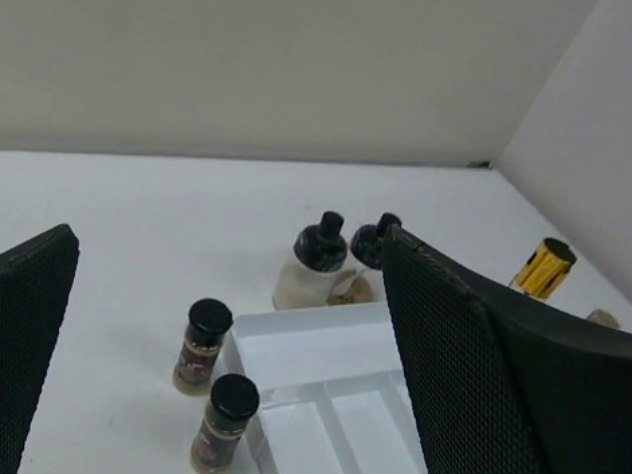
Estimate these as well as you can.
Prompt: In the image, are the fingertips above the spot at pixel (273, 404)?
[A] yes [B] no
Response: A

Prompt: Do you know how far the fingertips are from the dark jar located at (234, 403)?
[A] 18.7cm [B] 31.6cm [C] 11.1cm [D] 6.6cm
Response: B

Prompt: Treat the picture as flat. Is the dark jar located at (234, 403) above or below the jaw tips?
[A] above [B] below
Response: B

